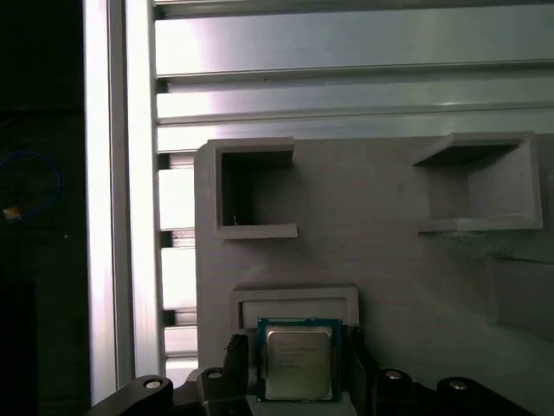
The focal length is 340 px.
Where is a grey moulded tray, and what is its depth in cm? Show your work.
Location: (483, 188)
Opposite edges: (427, 183), (537, 179)
Apparent size = sqrt((537 - 427)**2 + (183 - 179)**2) = 110 px
Actual size ~ 4.7 cm
Depth = focal length * actual size / apparent size = 340 * 4.7 / 110 = 14.5 cm
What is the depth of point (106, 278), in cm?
17.4
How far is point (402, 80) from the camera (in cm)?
18.2
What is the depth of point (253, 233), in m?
0.13
